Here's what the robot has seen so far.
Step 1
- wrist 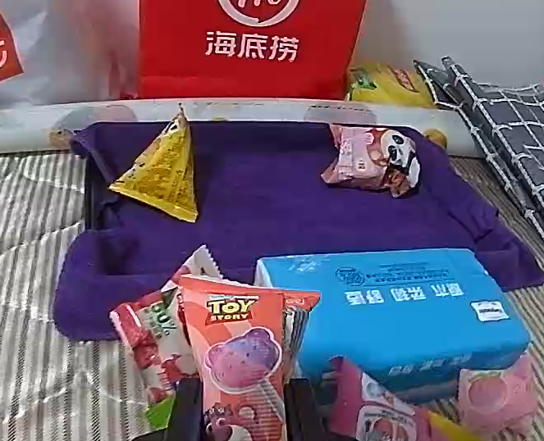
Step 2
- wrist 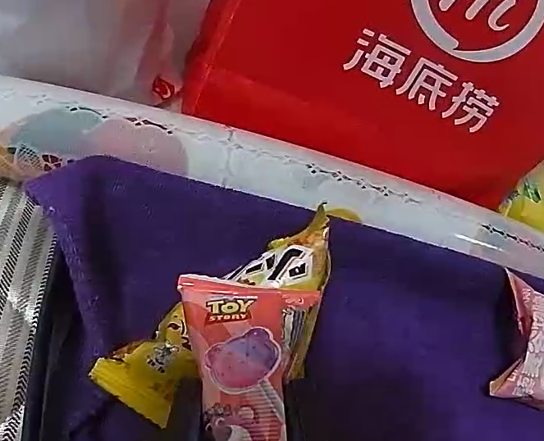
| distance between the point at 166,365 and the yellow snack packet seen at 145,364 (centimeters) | 0.7 |
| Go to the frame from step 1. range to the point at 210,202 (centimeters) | 41.1 |
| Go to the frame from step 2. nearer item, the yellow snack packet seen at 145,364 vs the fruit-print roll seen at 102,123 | yellow snack packet |
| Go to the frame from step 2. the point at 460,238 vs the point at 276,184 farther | point at 460,238 |
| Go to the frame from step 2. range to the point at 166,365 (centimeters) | 14.1 |
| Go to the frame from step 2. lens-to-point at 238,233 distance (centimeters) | 20.6 |
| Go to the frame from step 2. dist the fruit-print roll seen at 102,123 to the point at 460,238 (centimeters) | 19.0 |
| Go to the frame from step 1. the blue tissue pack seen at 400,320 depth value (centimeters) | 26.1 |
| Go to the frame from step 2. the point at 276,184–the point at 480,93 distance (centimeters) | 14.0 |
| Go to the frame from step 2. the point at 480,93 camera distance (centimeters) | 26.7 |
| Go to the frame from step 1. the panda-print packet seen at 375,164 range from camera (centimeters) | 44.8 |
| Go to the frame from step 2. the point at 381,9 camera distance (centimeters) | 23.5 |
